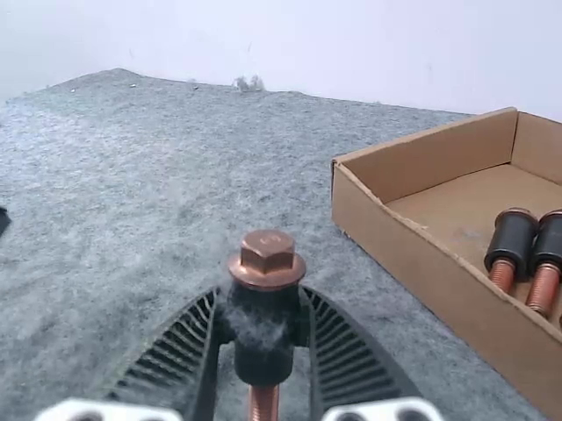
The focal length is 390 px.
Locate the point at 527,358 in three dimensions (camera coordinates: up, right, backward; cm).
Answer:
(-5.2, 8.4, -13.9)

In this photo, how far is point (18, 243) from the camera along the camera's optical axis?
24.9cm

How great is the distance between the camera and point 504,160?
0.277 meters

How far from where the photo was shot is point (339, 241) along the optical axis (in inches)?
9.12

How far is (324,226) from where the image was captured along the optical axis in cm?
24.5

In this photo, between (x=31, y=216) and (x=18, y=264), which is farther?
(x=31, y=216)

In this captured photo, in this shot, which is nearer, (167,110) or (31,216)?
(31,216)

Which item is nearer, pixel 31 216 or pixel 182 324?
pixel 182 324

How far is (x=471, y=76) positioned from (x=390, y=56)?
79 millimetres

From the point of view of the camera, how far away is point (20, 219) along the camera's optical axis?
0.273m

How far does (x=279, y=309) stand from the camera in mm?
107

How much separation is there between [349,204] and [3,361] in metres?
0.179

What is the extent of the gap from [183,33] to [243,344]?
504 millimetres

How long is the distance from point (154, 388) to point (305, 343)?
0.042 m

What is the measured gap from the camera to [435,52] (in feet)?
1.220

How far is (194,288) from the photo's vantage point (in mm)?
209

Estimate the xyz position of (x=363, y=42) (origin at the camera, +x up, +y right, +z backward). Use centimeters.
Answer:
(17.1, 7.4, -40.2)
